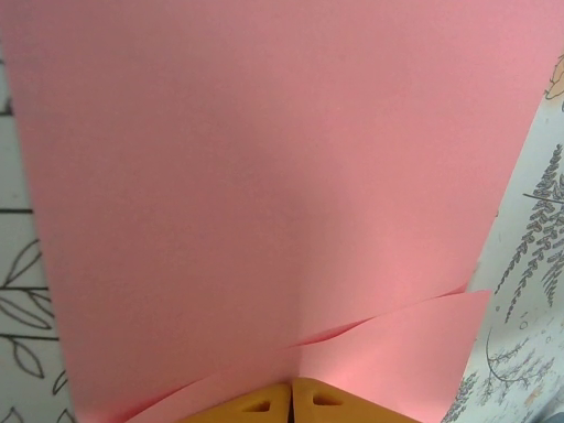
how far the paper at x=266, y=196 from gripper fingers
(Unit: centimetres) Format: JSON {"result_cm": 5.1}
